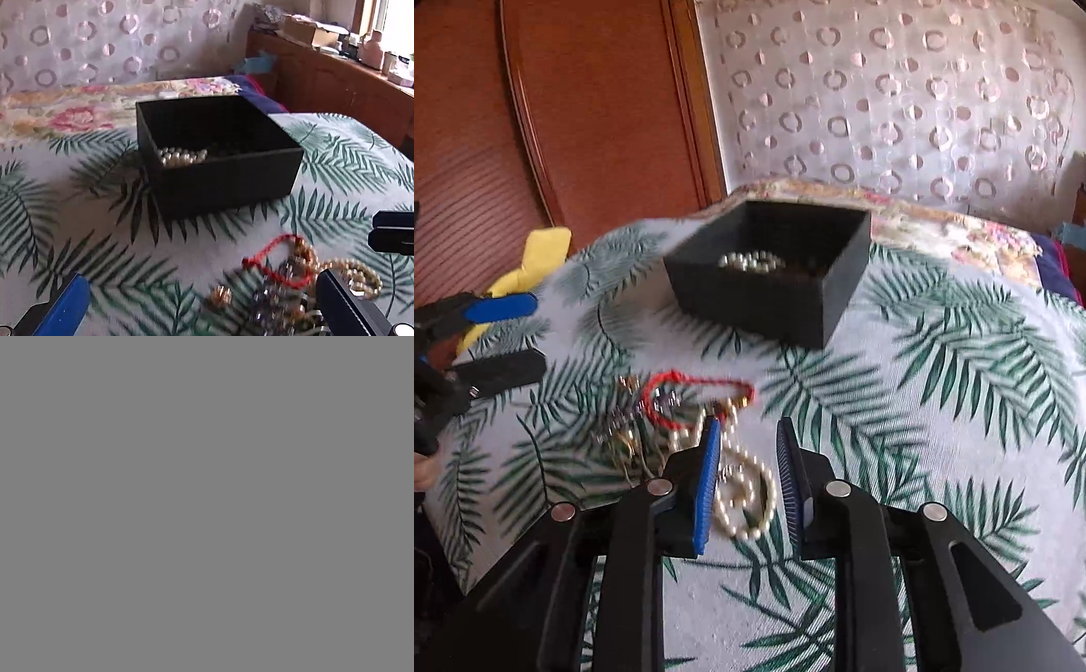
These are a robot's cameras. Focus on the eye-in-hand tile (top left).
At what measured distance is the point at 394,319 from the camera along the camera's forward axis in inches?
6.21

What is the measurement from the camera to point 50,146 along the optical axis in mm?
309

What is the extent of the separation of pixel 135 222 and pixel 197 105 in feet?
0.496

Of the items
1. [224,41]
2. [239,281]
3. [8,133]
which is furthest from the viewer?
[224,41]

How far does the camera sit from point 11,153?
0.293 metres

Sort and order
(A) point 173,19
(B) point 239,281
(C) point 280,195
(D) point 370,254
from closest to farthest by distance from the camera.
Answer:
(B) point 239,281
(D) point 370,254
(C) point 280,195
(A) point 173,19

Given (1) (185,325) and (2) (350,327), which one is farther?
(1) (185,325)

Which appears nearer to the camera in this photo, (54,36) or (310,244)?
(310,244)

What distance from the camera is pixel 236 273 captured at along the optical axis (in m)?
0.191

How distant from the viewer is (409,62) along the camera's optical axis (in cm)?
126.3

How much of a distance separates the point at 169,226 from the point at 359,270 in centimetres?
16.3

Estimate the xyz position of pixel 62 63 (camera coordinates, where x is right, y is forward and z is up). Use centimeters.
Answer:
(-100.0, 170.3, 76.0)

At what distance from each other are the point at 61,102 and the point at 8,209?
3.584ft

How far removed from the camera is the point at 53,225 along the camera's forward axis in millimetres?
209

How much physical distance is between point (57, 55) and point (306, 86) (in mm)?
1675

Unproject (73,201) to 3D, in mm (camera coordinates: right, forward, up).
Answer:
(-122, 236, -29)

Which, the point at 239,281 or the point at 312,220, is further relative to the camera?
the point at 312,220

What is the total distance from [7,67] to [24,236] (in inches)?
77.79

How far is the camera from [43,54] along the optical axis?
1604 mm

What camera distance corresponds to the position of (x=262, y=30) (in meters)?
2.029

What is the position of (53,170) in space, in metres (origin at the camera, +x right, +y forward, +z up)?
(-0.165, 0.272, 0.001)

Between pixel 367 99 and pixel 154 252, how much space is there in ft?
4.785

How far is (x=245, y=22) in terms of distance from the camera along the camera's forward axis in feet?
6.809
